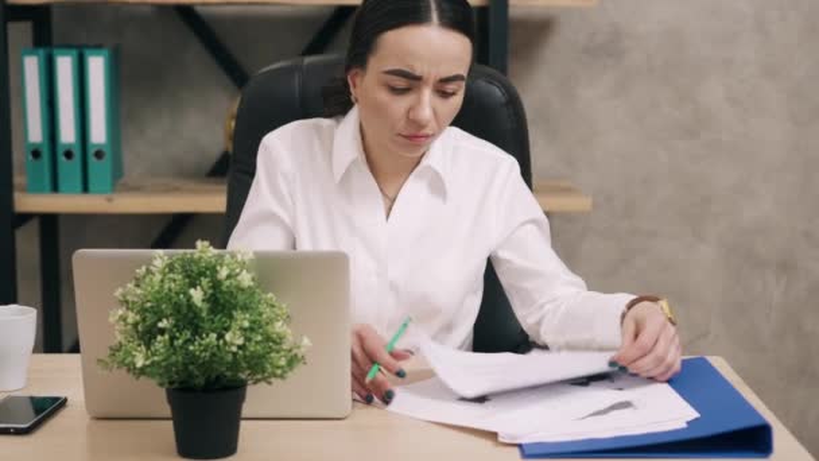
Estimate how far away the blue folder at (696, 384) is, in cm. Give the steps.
Opposite edges: (519, 446), (772, 444)
Real span ≈ 37.4 cm
Span in pixels = √((772 − 519)² + (446 − 444)²) = 253 px
Focal length ≈ 1930 px
Distance = focal length × real span ÷ span in pixels = 1930 × 37.4 ÷ 253 = 285.3 cm
